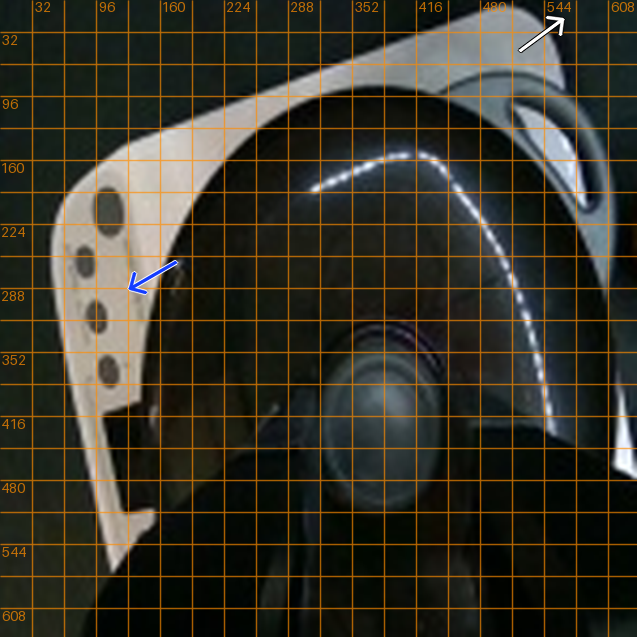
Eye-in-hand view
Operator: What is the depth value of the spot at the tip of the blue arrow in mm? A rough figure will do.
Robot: 239 millimetres
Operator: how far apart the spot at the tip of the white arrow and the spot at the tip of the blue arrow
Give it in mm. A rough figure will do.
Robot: 174 millimetres
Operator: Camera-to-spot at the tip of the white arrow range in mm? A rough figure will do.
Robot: 246 millimetres
